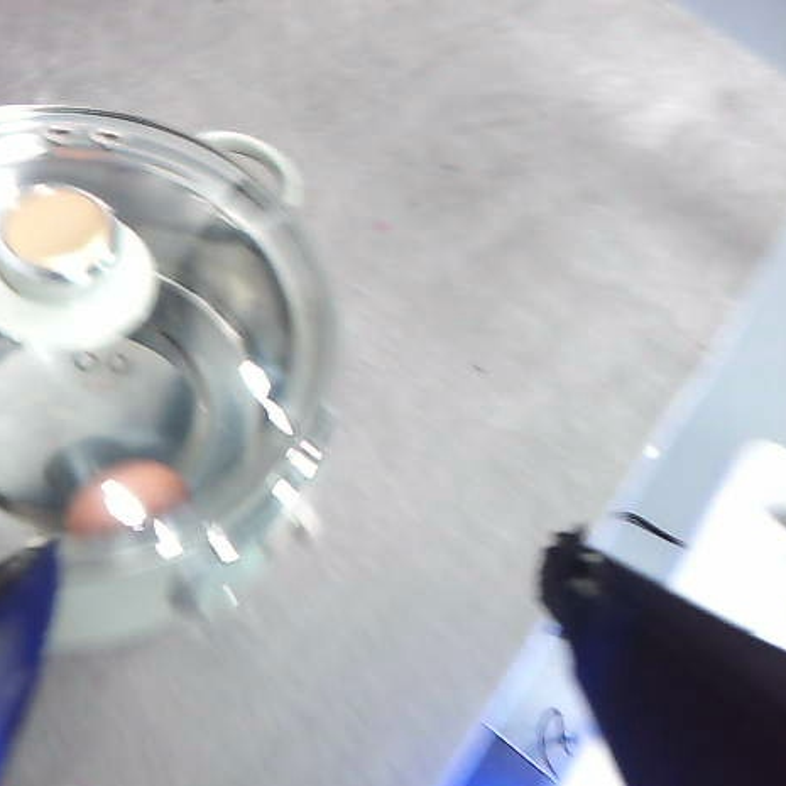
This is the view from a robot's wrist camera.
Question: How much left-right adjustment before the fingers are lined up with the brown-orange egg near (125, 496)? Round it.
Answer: left by 3 inches

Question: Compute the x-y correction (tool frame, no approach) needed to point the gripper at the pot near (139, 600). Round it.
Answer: left by 3 inches, down by 5 inches

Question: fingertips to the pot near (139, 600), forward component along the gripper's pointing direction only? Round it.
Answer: about 7 inches

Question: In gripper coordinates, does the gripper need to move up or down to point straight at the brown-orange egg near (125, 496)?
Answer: down

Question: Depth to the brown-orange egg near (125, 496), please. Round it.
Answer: about 14 inches

